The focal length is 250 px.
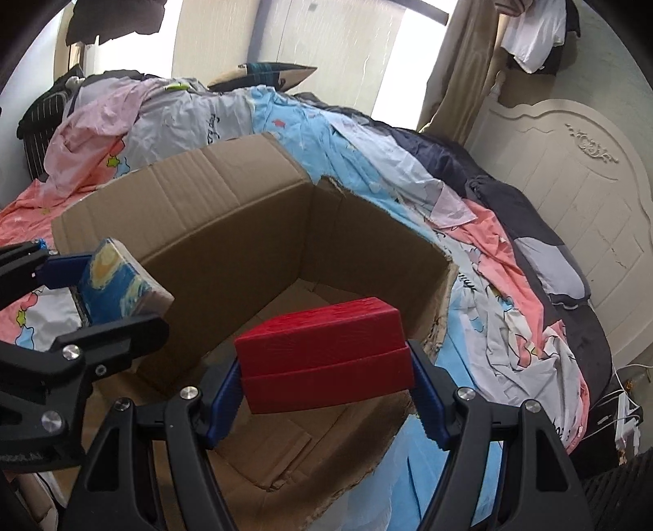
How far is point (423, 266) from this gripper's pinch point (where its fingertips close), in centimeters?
13.7

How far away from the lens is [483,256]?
0.52 metres

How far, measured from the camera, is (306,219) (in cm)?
26.8

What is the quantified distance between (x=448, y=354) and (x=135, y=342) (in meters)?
0.36

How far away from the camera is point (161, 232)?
0.14 meters

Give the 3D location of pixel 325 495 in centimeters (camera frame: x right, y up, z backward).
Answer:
(-0.1, -9.9, -8.3)

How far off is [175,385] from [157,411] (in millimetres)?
200

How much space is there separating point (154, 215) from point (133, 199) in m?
0.03

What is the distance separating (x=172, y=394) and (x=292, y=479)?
15.3cm

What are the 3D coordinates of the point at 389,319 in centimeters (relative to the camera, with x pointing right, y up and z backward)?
(2.3, -1.5, -9.1)

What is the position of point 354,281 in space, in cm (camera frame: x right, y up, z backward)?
(3.2, -0.2, -29.7)

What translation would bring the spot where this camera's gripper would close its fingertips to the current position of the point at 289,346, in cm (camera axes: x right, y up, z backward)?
(-1.6, 1.1, 3.7)

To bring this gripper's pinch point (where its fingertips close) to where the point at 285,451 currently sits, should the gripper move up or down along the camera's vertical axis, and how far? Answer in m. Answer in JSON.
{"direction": "down", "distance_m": 0.133}

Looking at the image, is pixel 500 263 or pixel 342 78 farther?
pixel 342 78

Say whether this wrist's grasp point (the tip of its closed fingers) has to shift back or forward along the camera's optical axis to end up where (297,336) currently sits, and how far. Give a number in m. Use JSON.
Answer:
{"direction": "back", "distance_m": 0.037}

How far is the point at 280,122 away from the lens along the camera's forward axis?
1.763 ft

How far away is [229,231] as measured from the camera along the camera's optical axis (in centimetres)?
18.5

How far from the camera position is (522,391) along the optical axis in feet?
0.94

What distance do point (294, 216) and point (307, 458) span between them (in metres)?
0.24

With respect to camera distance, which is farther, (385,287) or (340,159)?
(340,159)

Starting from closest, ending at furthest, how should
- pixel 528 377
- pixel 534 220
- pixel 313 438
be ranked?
pixel 313 438 < pixel 528 377 < pixel 534 220

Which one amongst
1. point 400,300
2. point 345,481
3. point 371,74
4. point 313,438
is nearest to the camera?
point 345,481

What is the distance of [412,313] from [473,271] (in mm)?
312

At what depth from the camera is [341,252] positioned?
27.9 cm

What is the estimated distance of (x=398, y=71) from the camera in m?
0.99

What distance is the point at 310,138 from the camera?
0.55 m
